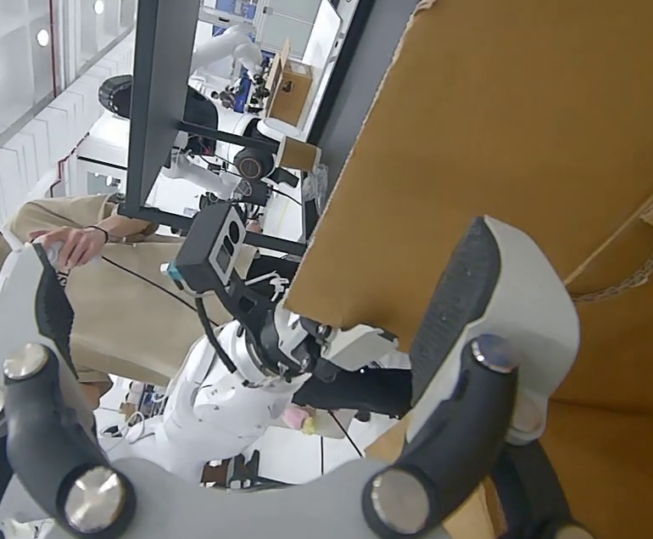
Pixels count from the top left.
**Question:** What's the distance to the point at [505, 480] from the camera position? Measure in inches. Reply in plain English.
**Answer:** Seen from the camera, the point at [505, 480] lies at a depth of 3.5 in.

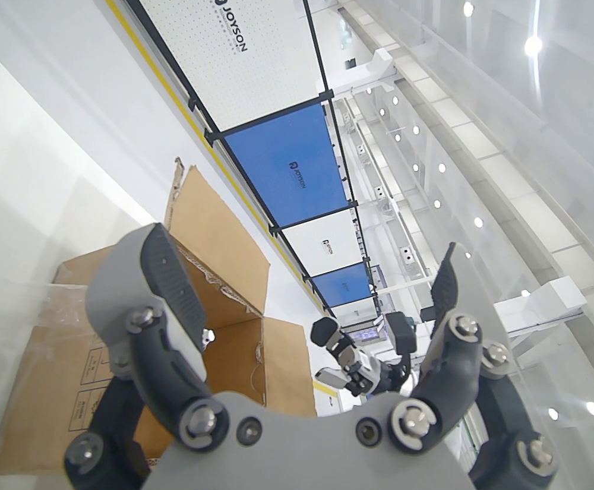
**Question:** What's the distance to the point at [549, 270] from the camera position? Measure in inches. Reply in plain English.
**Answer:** Seen from the camera, the point at [549, 270] lies at a depth of 166.0 in.

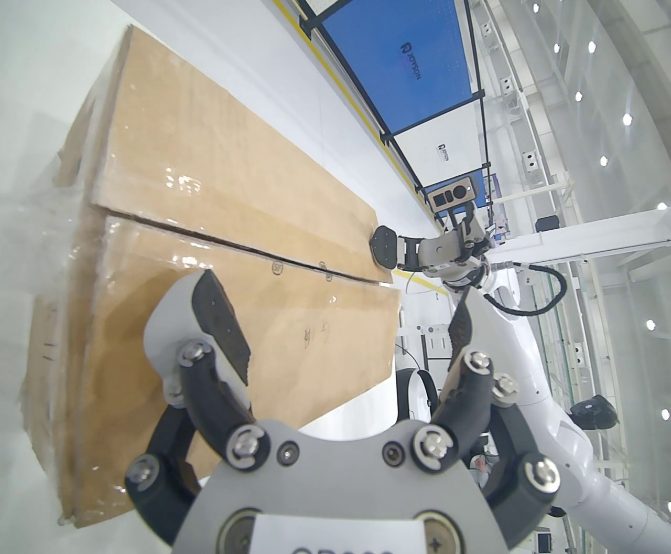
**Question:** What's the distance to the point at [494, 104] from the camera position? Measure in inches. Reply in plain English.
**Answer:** Seen from the camera, the point at [494, 104] lies at a depth of 184.0 in.

